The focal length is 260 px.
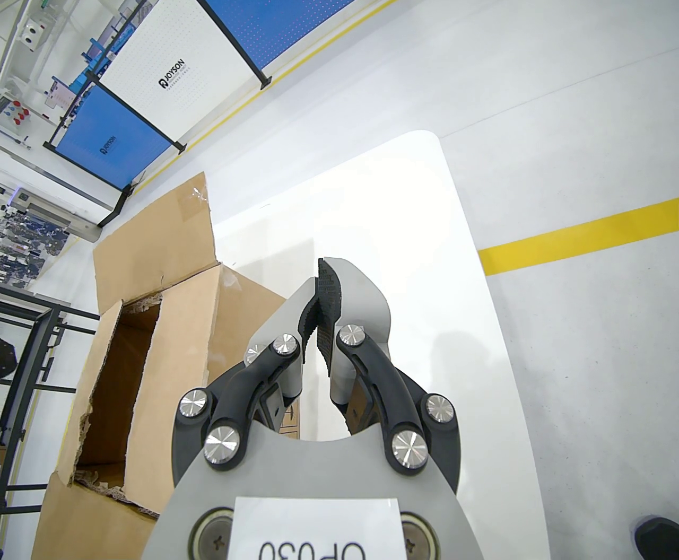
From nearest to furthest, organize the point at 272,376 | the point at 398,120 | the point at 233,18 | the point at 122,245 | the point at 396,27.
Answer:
the point at 272,376
the point at 122,245
the point at 398,120
the point at 396,27
the point at 233,18

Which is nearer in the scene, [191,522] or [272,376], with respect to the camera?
[191,522]

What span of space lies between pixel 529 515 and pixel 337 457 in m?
0.258

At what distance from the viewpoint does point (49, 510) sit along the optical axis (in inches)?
11.19

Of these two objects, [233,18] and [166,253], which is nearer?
[166,253]

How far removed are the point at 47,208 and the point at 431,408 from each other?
504.4 cm

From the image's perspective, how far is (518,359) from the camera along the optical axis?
664 millimetres

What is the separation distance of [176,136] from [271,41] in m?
1.544

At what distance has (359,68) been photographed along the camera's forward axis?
1.723 meters

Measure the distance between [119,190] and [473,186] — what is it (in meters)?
4.418

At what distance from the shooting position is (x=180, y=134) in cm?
291.8

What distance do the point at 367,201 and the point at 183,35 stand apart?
114.48 inches

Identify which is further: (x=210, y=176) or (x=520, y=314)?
(x=210, y=176)

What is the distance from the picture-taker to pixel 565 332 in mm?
631

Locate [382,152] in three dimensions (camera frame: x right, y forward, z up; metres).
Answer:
(0.110, 0.442, 0.224)

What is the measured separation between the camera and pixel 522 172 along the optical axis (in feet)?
2.805

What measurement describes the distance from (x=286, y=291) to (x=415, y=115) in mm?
1323

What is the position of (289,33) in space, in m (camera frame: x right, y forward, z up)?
(-0.257, 2.105, 2.180)

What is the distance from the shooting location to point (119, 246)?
1.293ft

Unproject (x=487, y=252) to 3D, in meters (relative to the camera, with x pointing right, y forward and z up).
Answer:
(0.569, 0.824, 0.086)

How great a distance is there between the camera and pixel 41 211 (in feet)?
10.713

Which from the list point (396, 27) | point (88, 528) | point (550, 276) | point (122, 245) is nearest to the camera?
point (88, 528)

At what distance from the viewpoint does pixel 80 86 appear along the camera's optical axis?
262.2cm
